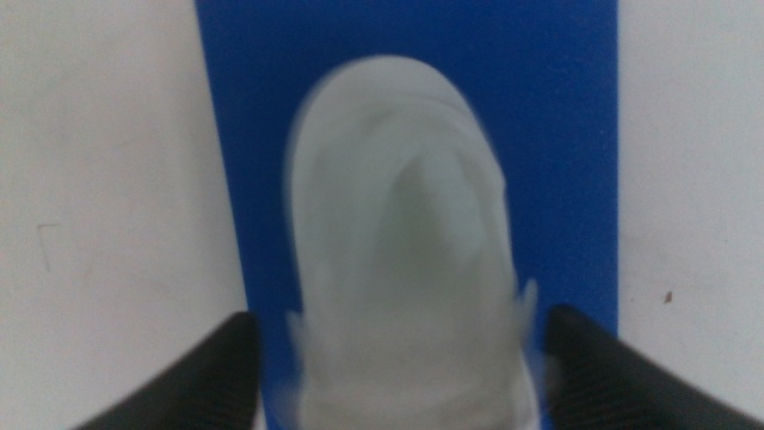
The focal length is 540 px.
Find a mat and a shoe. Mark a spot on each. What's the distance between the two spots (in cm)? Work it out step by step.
Mat: pixel (561, 120), depth: about 12.9 cm
Shoe: pixel (406, 227), depth: about 13.7 cm
Gap across the image: about 4.5 cm
Depth gap = 13.7 - 12.9 = 0.8 cm
Distance = sqrt(gap across the image^2 + depth gap^2) = sqrt(4.5^2 + 0.8^2) = 4.6 cm
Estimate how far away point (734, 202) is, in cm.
12.8
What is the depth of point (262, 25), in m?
0.134
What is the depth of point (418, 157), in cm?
13.3
